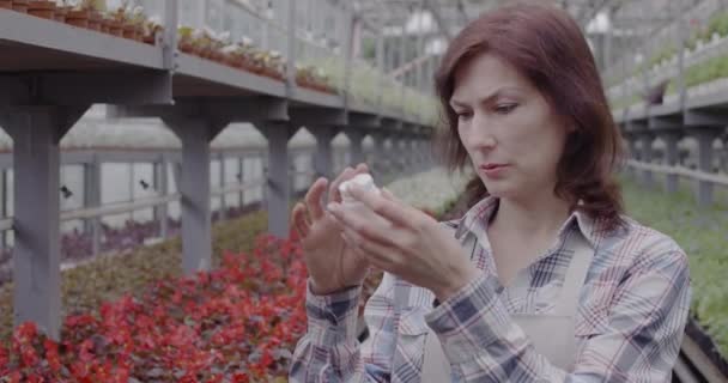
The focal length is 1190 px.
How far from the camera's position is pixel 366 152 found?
27.6 metres

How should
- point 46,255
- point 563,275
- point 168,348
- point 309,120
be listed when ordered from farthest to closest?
1. point 309,120
2. point 46,255
3. point 168,348
4. point 563,275

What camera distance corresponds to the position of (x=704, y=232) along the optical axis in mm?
8508

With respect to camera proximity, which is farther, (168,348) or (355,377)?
(168,348)

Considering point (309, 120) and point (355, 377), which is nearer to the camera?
point (355, 377)

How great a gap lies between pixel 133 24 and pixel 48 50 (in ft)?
2.88

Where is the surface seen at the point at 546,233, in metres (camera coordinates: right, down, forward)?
(0.28, 0.07, 1.84)

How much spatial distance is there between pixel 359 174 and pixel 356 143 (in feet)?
54.1

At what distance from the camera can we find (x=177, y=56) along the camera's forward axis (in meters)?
6.19

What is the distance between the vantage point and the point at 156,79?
607cm

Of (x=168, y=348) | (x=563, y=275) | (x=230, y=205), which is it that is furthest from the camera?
(x=230, y=205)

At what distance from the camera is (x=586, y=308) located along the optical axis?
1.65 m

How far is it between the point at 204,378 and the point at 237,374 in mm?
350

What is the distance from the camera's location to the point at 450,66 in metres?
1.76

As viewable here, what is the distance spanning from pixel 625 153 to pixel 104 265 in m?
8.74

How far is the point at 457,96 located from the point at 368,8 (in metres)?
21.4

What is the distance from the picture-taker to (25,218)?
19.9ft

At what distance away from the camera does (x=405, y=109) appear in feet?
72.4

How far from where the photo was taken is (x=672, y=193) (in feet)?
47.5

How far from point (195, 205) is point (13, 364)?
16.1 feet

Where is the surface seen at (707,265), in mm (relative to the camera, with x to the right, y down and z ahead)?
(1913, 411, 6629)

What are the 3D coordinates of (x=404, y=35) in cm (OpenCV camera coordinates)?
(94, -364, 2772)
